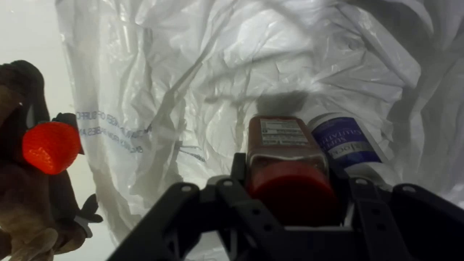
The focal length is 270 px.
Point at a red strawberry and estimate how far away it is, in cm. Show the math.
Location: (50, 140)
Endpoints: (36, 167), (64, 123)
Span in the image = √((64 - 36)² + (167 - 123)²) = 52 px
Real span ≈ 4.3 cm
Depth = focal length · real span / span in the image = 270 · 4.3 / 52 = 22.3 cm
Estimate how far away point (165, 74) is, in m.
0.173
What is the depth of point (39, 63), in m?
0.222
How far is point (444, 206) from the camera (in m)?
0.106
